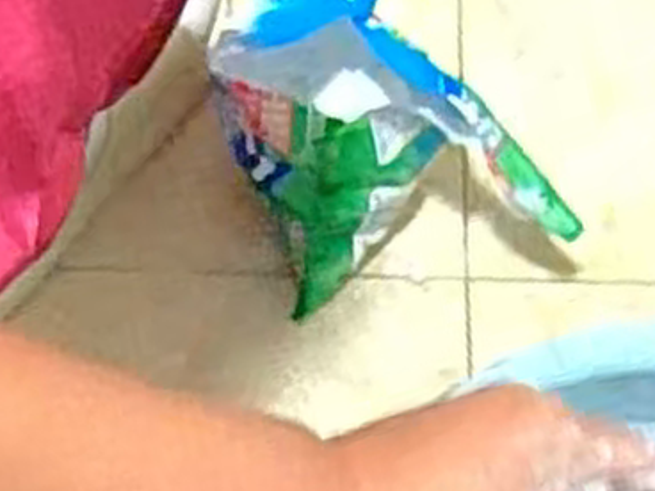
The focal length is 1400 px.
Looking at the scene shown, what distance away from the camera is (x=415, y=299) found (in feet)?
2.693

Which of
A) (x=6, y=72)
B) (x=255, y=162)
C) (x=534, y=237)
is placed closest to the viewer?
(x=6, y=72)

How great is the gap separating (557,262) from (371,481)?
1.457 ft

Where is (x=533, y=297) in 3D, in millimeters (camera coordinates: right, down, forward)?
(119, 30, 821)

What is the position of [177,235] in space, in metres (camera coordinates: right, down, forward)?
(-0.086, -0.006, 0.801)

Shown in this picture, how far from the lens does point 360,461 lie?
1.354ft

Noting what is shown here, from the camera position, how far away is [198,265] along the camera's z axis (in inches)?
31.72

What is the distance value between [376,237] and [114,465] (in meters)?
0.455

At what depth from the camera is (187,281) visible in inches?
31.84

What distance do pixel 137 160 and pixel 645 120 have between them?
0.320 meters

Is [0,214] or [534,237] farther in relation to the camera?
[534,237]

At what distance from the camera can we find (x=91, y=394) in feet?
1.199

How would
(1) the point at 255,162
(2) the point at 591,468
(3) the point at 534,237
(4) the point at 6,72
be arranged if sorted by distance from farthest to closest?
(3) the point at 534,237 → (1) the point at 255,162 → (2) the point at 591,468 → (4) the point at 6,72

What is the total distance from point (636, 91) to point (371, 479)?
541 millimetres

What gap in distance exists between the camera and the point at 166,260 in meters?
0.805

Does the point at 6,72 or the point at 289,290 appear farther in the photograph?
the point at 289,290

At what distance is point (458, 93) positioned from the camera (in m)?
0.728

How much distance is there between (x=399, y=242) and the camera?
817mm

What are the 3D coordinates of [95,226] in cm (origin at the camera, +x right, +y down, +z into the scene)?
(-13.4, -1.1, 80.0)

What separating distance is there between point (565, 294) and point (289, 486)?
1.487ft

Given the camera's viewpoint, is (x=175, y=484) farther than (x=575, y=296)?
No

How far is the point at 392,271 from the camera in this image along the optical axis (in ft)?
2.686

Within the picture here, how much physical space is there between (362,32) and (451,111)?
0.062 meters
